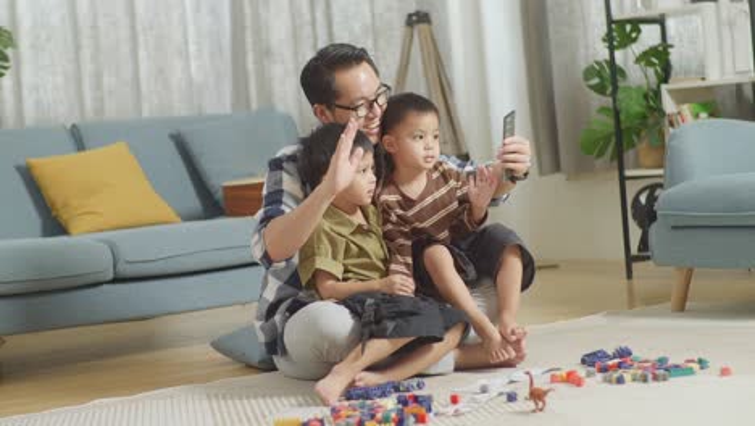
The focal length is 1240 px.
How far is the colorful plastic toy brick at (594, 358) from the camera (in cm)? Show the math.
Endpoints: (580, 363), (610, 353)
Real span ~ 7.1 cm
Apparent span = sqrt((610 - 580)**2 + (363 - 353)**2) = 32 px
Distance = focal length * real span / apparent span = 1240 * 7.1 / 32 = 275.1 cm
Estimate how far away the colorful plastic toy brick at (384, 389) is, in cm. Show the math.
Endpoints: (344, 395), (425, 384)
Real span ~ 17.2 cm
Apparent span = sqrt((425 - 344)**2 + (395 - 384)**2) = 82 px
Distance = focal length * real span / apparent span = 1240 * 17.2 / 82 = 260.1 cm
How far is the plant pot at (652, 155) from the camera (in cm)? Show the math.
Endpoints: (647, 140), (647, 168)
Real span ~ 11.4 cm
Apparent span = 168 - 140 = 28 px
Distance = focal length * real span / apparent span = 1240 * 11.4 / 28 = 504.9 cm
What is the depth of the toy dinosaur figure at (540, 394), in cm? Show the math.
Endpoints: (532, 373), (535, 411)
Real span ~ 7.1 cm
Apparent span = sqrt((535 - 532)**2 + (411 - 373)**2) = 38 px
Distance = focal length * real span / apparent span = 1240 * 7.1 / 38 = 231.7 cm
